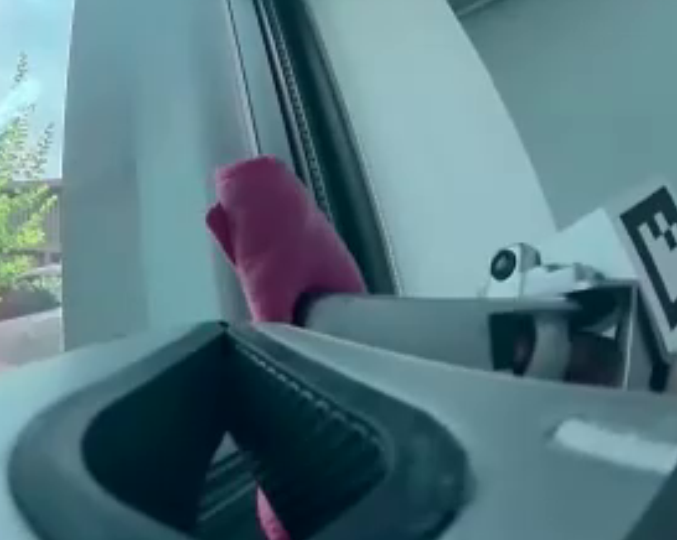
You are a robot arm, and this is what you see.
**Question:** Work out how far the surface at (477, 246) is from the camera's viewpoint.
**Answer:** approx. 52.0 centimetres

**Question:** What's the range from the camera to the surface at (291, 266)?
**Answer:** approx. 14.4 centimetres

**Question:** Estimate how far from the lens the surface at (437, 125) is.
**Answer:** approx. 52.8 centimetres

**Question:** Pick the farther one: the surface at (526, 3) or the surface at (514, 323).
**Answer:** the surface at (526, 3)

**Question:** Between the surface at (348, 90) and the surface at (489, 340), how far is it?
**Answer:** approx. 53.0 centimetres

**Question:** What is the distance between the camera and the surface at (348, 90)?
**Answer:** approx. 57.2 centimetres

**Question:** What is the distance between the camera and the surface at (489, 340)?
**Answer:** approx. 14.3 centimetres

